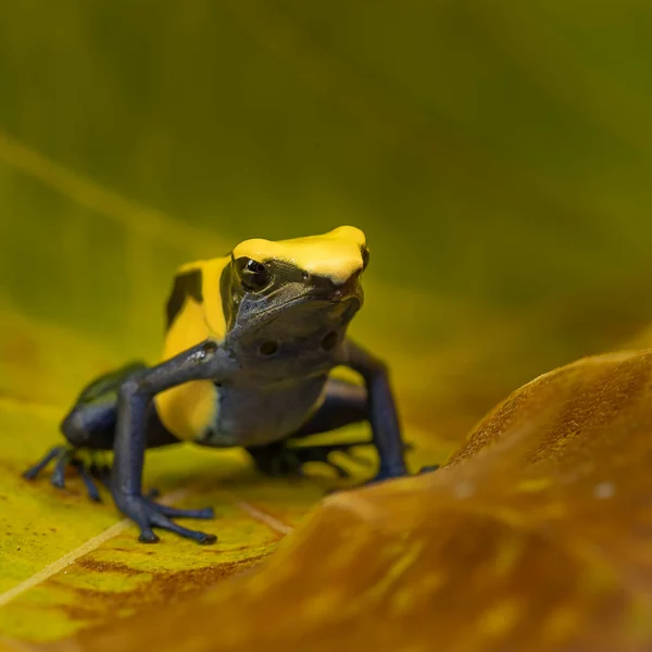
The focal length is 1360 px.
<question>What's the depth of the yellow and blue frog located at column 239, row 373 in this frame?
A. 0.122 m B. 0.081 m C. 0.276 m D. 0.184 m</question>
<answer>A.</answer>
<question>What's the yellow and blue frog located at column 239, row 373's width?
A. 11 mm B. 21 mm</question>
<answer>B.</answer>
